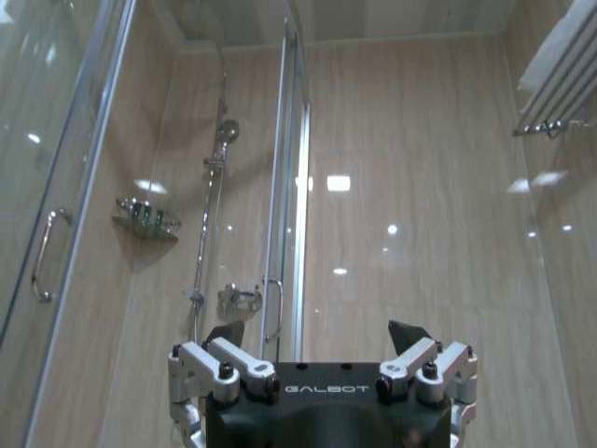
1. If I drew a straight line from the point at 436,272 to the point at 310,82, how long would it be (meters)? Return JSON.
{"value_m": 0.94}
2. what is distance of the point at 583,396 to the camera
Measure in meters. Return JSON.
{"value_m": 1.01}
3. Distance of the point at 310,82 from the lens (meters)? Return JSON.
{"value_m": 1.60}
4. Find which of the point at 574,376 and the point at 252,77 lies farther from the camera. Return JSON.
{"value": "point at 252,77"}
